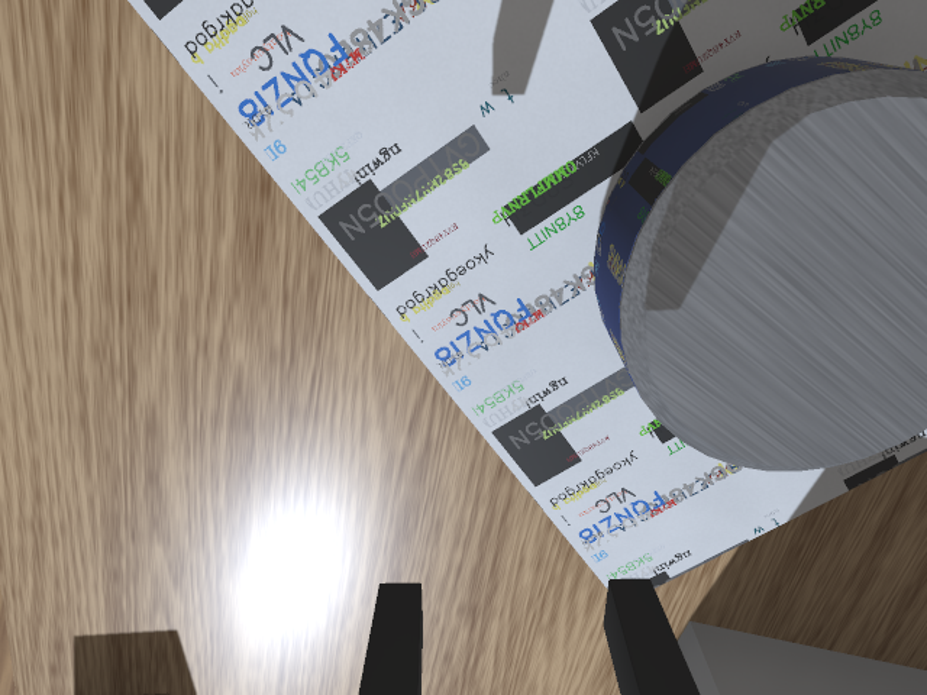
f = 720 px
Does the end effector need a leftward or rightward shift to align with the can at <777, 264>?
right
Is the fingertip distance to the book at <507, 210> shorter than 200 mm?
yes
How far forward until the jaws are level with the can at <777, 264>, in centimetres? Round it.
approx. 4 cm
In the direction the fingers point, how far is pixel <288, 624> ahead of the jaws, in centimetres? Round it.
approx. 8 cm
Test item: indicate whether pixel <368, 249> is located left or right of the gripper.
left
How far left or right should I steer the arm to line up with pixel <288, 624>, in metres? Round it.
left: 0.06 m
